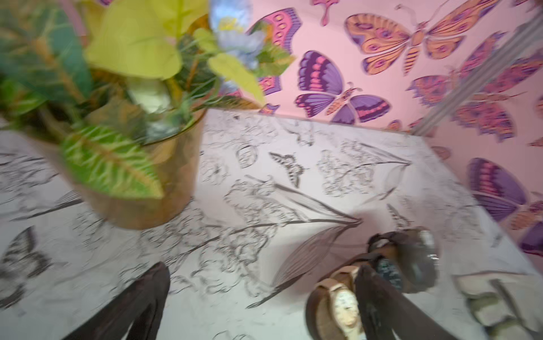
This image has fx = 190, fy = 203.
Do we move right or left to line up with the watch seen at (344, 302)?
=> right
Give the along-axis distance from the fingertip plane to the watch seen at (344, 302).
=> ~5.0 centimeters
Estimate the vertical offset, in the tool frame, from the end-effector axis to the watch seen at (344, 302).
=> down: 11.2 centimeters
